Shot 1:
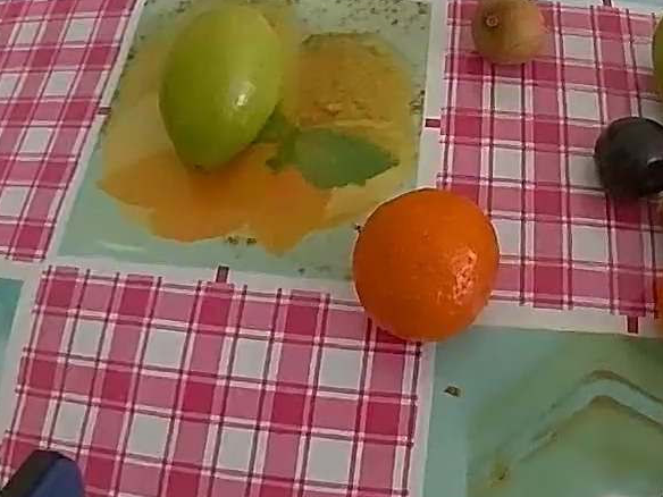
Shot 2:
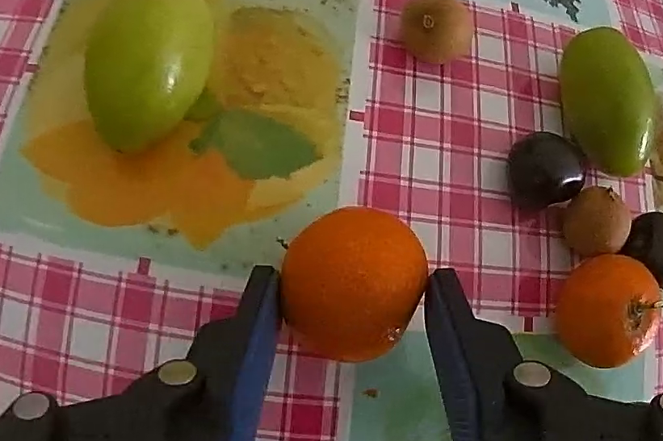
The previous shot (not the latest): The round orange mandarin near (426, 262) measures 36 mm across.
